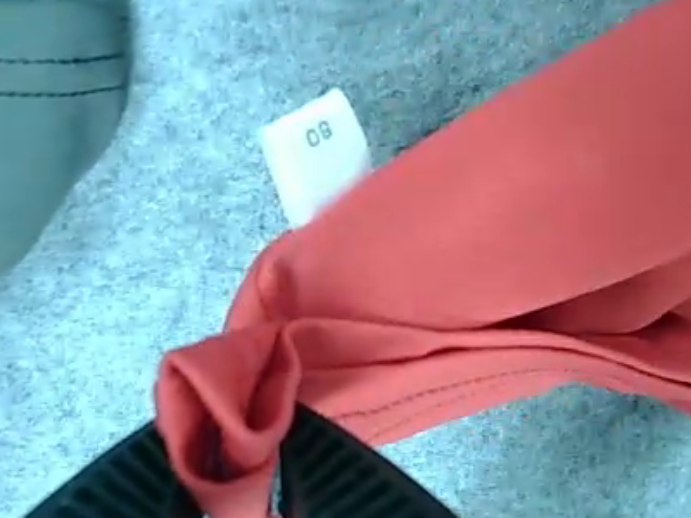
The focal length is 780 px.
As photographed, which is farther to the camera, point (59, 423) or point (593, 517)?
point (593, 517)

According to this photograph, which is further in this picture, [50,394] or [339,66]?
[50,394]

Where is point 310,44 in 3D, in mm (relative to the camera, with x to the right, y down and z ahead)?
(-7, -45, 164)

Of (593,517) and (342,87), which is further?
(593,517)

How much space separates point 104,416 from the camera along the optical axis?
0.207 meters

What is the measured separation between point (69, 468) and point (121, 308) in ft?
0.183

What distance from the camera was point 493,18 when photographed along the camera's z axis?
16.6cm

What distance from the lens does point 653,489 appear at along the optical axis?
0.246 meters

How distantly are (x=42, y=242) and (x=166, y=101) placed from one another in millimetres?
46

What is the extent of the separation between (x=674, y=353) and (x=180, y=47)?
0.127 meters

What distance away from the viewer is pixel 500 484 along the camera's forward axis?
0.237 metres

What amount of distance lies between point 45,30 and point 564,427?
0.561ft

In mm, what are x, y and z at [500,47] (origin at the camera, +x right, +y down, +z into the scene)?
(32, -45, 169)

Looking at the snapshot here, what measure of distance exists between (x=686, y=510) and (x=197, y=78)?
199 millimetres

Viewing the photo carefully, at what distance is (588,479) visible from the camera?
0.788 ft

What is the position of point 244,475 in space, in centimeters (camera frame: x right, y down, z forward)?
(-1.5, 3.1, 11.3)

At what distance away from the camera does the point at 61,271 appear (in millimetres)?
184

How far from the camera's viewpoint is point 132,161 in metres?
0.173

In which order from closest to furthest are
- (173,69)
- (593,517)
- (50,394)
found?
(173,69) → (50,394) → (593,517)

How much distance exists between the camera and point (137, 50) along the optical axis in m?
0.160

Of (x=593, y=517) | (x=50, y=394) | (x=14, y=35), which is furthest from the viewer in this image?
(x=593, y=517)

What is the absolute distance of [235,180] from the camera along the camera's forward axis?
0.178 meters

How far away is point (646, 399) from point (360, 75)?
0.126 m
